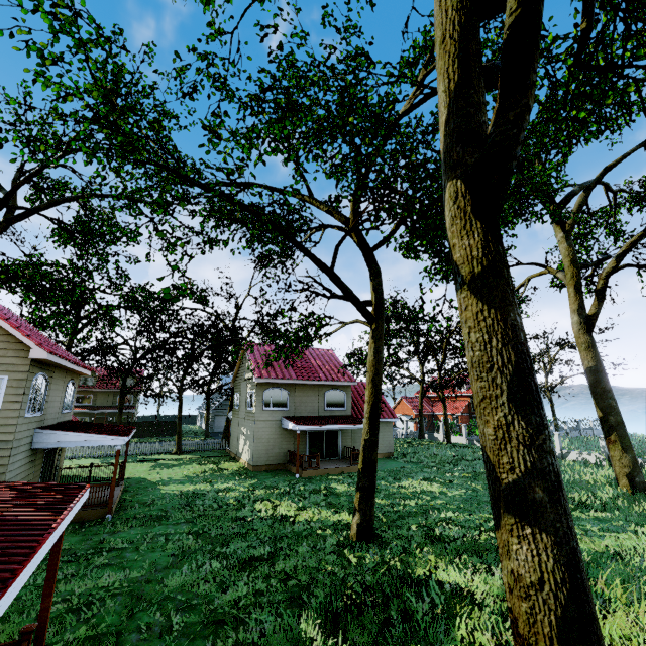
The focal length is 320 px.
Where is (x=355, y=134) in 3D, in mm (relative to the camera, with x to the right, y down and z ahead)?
(887, -5091, 8734)

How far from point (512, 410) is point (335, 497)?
14772mm

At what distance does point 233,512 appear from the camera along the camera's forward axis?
13773 mm

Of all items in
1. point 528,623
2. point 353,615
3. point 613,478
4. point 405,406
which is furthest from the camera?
point 405,406

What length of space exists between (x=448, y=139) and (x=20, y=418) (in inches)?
591

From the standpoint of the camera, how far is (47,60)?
7902 mm

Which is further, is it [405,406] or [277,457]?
[405,406]

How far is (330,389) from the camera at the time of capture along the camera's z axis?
85.8 ft

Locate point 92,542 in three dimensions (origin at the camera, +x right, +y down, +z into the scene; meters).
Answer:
(-7.84, 7.46, 10.98)

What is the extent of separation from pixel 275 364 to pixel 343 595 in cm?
1825

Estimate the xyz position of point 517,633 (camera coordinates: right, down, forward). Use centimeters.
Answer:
(230, 367, 382)

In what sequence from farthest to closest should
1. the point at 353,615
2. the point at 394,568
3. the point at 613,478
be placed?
the point at 613,478, the point at 394,568, the point at 353,615

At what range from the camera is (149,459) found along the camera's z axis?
26.3 meters

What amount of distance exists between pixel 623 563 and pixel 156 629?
12302 millimetres

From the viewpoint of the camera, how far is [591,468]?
912 inches

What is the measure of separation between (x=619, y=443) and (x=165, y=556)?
2202cm

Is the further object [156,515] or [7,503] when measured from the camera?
[156,515]

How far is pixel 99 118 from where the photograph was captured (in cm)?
959

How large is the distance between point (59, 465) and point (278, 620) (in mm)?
15678

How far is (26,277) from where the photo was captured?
72.4 feet

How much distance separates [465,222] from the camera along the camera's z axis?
454 centimetres

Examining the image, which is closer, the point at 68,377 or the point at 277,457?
the point at 68,377

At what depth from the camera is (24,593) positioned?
808 centimetres
